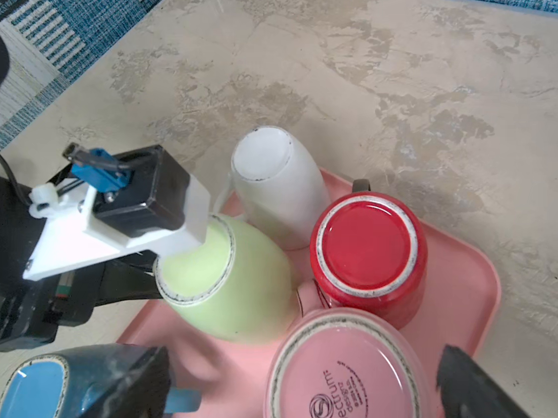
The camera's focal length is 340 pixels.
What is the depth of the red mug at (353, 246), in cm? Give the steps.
Physical size ≈ 8.1 cm
Endpoints: (313, 230), (426, 275)
Apparent size = sqrt((426 - 313)^2 + (275 - 230)^2) = 122 px
Distance from the camera = focal length * physical size / apparent size = 340 * 8.1 / 122 = 22.6 cm
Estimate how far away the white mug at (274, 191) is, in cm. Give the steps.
Physical size ≈ 7.1 cm
Endpoints: (244, 211), (316, 164)
Apparent size = sqrt((316 - 244)^2 + (211 - 164)^2) = 86 px
Distance from the camera = focal length * physical size / apparent size = 340 * 7.1 / 86 = 28.1 cm
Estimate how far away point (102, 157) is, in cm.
14.3
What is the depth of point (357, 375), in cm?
17.1
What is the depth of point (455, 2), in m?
0.46
